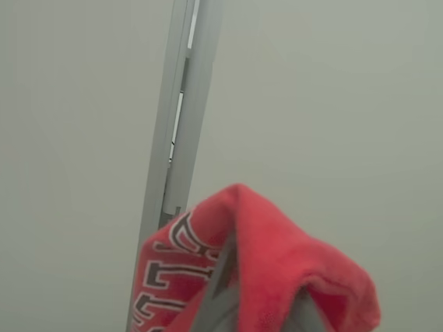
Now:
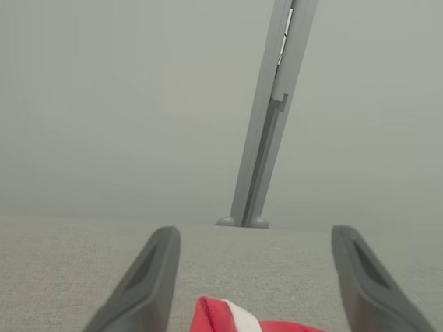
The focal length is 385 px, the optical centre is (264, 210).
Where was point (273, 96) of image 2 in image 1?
[165, 209]
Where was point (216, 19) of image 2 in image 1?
[91, 135]
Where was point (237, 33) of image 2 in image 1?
[118, 148]
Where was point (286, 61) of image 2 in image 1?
[177, 172]
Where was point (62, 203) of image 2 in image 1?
out of view
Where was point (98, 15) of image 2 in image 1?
out of view
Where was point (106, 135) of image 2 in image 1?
out of view
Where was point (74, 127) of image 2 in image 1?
out of view
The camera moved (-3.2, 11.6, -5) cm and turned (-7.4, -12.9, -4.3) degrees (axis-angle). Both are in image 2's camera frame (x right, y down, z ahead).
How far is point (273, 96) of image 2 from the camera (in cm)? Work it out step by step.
Same point in image 1: (165, 209)
Lens distortion: small
Corrected for the turn = (165, 209) rotated by (7.4, 12.9, 4.3) degrees = (256, 156)
Parallax in y = 156 - 96 = 60 px
Pixels from centre = 156 - 210 = -54 px
Depth = (focal length * move down - pixels from centre * move ahead) / parallax = (385 * 11.6 - (-54) * (-5)) / 60 = (4466 - 270) / 60 = 4196 / 60 = 69.9 cm
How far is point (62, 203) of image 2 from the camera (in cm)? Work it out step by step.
Same point in image 1: out of view, so can't triangulate
Depth: about 67.1 cm
